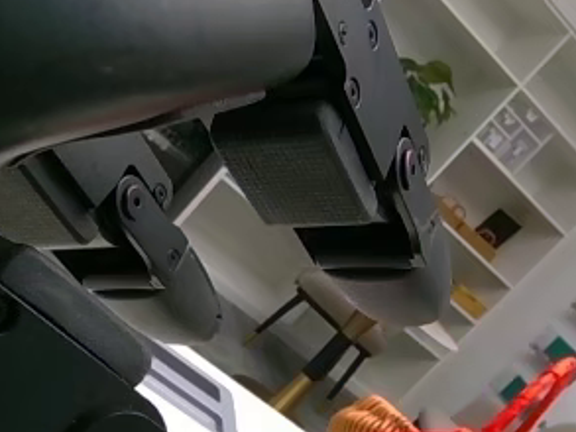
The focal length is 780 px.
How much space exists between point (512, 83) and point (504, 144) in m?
0.334

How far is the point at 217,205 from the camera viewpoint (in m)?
4.015

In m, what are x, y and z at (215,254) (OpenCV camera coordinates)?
(-0.378, 0.204, 4.073)

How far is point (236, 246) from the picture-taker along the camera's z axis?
4092mm

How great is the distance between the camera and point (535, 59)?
12.869ft

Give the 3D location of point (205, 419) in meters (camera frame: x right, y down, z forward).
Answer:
(-0.065, 0.161, 0.605)

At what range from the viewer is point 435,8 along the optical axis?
3.926 m

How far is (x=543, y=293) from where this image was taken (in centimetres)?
399.1

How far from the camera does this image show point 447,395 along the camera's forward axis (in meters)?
4.078

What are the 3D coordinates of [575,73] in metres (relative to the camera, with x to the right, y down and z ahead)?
(1.481, -0.732, 4.062)

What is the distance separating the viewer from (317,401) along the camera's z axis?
375.0cm

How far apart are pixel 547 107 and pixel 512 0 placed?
22.77 inches

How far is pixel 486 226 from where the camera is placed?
14.573 feet

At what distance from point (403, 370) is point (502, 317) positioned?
2.044ft

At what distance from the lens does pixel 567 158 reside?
423.7 centimetres

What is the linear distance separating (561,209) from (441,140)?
0.761 meters
